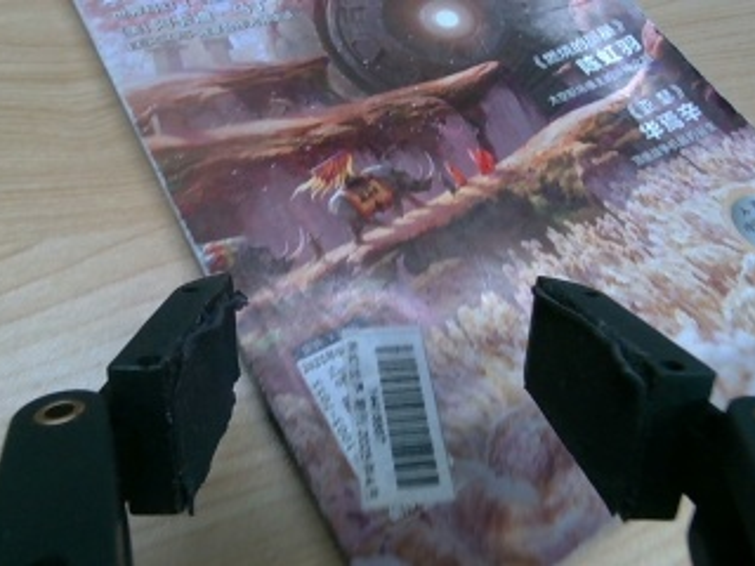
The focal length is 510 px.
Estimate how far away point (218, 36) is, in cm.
18.2
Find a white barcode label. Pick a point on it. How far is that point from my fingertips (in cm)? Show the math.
Where the fingertips would meet: pixel (377, 318), depth: about 11.4 cm
White barcode label: pixel (404, 470), depth: about 11.0 cm
Forward = object depth - fingertip depth = 11.0 - 11.4 = -0.4 cm
Right of the fingertips: about 0.6 cm
Down from the fingertips: about 3.3 cm
Total distance = sqrt(forward^2 + right^2 + down^2) = sqrt((-0.4)^2 + 0.6^2 + 3.3^2) = 3.4 cm
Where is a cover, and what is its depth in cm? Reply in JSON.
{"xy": [418, 152], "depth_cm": 16.4}
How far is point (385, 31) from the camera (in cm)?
19.7
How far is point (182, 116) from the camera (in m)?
0.158
